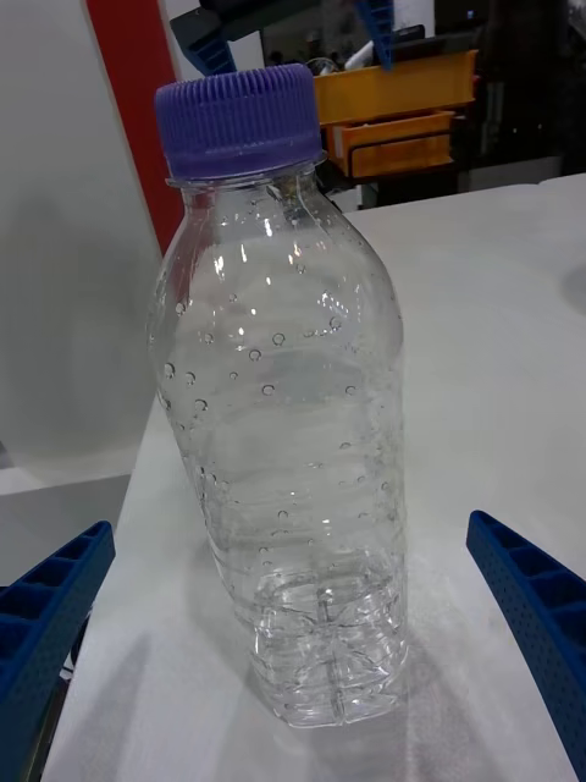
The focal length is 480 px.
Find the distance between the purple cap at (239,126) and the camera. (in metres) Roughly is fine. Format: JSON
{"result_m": 0.08}
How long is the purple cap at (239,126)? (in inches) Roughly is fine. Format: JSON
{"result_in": 1}
